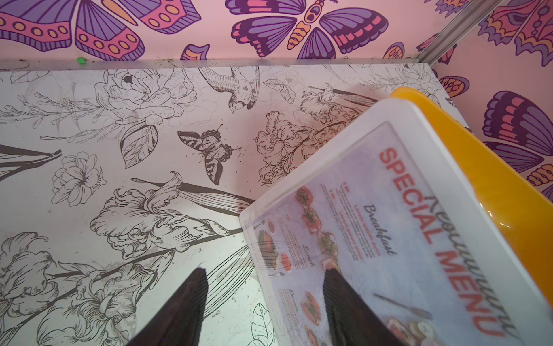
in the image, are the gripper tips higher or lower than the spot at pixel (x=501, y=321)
higher
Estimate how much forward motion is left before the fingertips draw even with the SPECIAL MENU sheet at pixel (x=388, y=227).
0.018 m
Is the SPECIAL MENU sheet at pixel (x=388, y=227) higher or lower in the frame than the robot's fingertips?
higher
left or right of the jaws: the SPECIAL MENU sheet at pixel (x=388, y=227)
right
